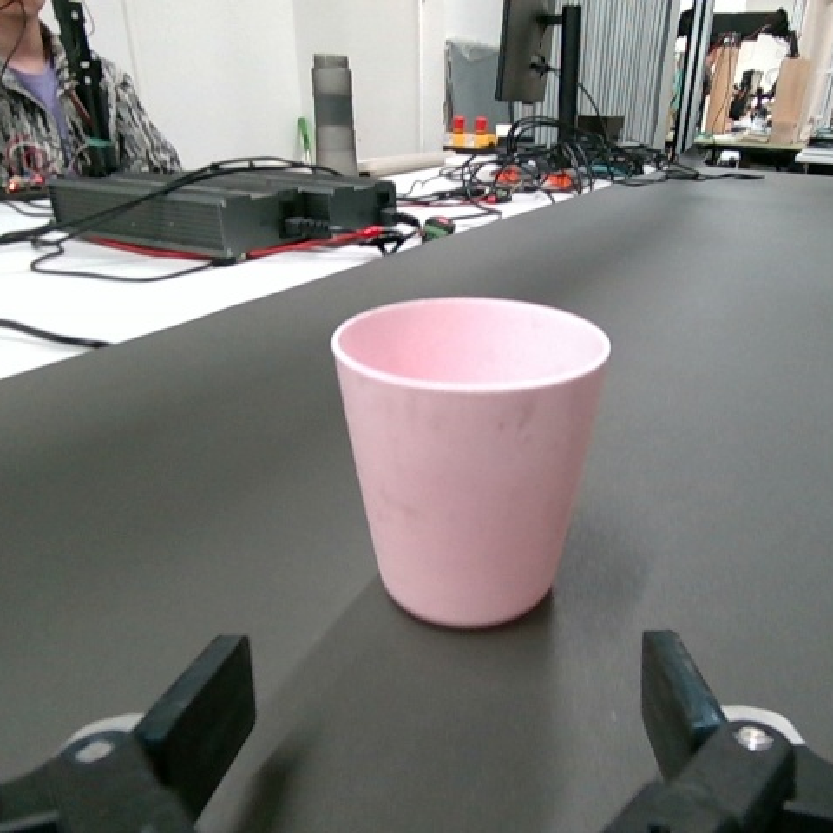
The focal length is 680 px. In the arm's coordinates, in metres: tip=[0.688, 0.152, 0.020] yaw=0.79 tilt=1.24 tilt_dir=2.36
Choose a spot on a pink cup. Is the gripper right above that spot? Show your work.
Pink cup: pixel (471, 394)
Spot straight below the gripper: (452, 717)
Offset right in the picture ≈ 0.004 m
Offset up in the picture ≈ 0.018 m
Picture right, in the arm's axes = (cos(yaw), sin(yaw)) = (cos(0.79), sin(0.79)) = (0.704, 0.710)
Picture up, in the arm's axes = (-sin(yaw), cos(yaw)) = (-0.710, 0.704)
Move = offset right × picture right + offset up × picture up = 0.004 × (0.704, 0.710) + 0.018 × (-0.710, 0.704) = (-0.010, 0.016) m
Goal = tip + move = (0.688, 0.152) + (-0.010, 0.016) = (0.678, 0.168) m
Length of the move = √((-0.010)² + 0.016²) = 0.019 m
Lined up (within 0.02 m)? 0.019 < 0.02, so yes
